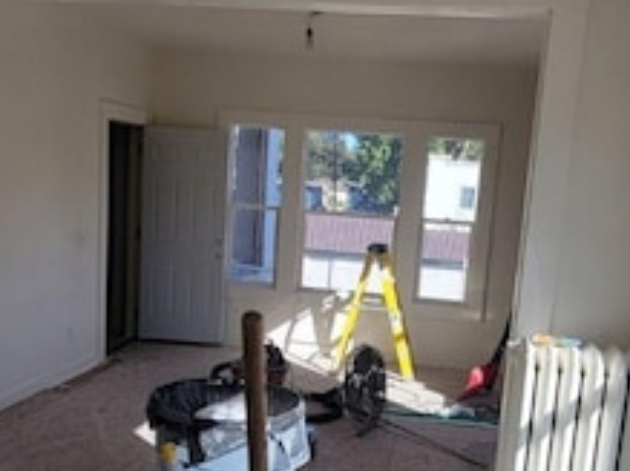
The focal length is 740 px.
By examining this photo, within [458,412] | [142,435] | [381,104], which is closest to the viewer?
[142,435]

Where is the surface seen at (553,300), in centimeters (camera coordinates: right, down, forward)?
(80, 22, 243)

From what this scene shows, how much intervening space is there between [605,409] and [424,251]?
4.32 meters

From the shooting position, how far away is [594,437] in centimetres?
217

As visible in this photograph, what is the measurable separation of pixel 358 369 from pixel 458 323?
168cm

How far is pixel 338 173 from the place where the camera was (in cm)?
664

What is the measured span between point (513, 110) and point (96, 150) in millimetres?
3318

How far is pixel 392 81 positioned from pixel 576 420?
4.54m

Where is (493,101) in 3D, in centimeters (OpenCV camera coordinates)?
(148, -107, 622)

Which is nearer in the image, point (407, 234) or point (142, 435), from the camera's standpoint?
point (142, 435)

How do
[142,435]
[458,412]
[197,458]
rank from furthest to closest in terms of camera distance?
[458,412], [142,435], [197,458]

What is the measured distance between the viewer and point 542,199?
240 centimetres

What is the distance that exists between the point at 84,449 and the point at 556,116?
3.02 metres

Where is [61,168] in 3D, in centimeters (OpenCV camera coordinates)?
(-171, -43, 516)

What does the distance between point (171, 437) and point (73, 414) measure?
2.46 metres

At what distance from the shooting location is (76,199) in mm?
5394

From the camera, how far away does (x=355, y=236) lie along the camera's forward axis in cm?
665

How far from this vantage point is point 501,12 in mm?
2455

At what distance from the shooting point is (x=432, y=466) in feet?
13.2

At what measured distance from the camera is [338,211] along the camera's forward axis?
21.8ft

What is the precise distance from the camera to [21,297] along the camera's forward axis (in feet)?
15.6

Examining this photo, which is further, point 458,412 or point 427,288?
point 427,288

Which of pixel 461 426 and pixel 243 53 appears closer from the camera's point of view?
pixel 461 426
